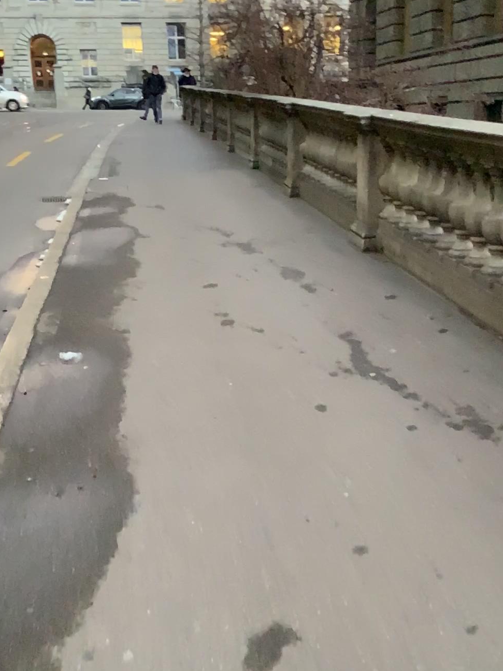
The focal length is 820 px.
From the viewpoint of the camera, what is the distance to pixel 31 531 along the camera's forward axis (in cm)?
276

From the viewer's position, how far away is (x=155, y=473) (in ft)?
10.2

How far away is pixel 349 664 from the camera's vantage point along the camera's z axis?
207 centimetres

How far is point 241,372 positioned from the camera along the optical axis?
4027 mm

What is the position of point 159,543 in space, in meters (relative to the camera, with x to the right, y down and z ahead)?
(-0.30, 0.67, 2.65)

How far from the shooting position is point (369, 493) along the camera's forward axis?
2.88 metres

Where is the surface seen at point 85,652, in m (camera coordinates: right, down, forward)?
(-0.43, 0.83, 2.17)

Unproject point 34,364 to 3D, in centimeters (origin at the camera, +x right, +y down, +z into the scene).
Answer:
(-112, 15, 432)

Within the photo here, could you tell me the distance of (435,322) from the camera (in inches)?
183

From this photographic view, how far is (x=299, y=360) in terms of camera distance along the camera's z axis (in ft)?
13.6

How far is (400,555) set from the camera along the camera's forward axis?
2.51 m

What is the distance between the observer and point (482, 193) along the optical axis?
15.1ft

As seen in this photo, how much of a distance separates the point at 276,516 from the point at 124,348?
6.26ft

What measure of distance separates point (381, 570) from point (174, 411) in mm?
1446
